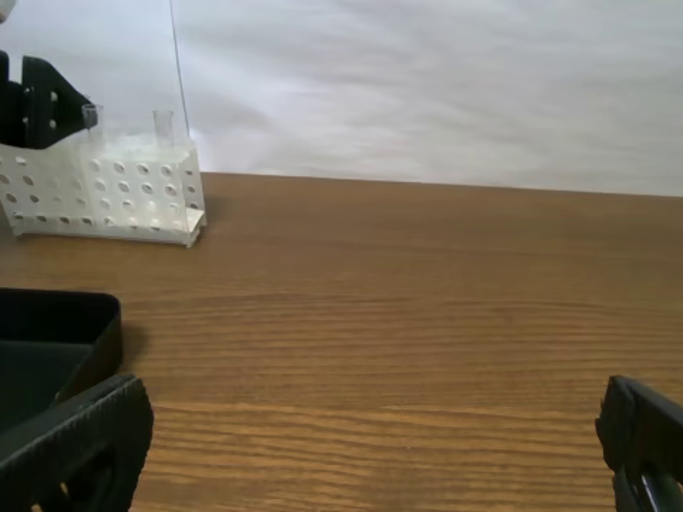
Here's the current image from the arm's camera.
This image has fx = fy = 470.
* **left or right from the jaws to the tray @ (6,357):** left
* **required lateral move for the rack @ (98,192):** left
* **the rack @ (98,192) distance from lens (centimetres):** 44
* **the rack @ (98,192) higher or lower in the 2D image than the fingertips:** higher
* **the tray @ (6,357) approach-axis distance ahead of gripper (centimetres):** 14
